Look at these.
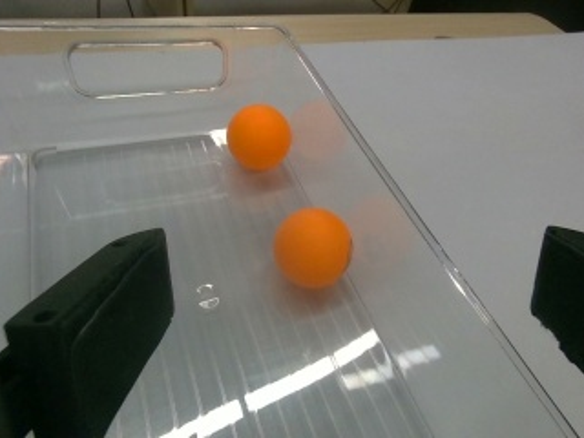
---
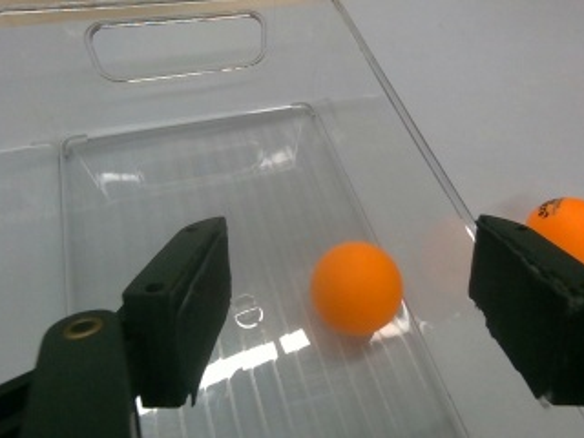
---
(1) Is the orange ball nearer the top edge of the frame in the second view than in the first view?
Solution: No.
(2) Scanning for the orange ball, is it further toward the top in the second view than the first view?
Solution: No.
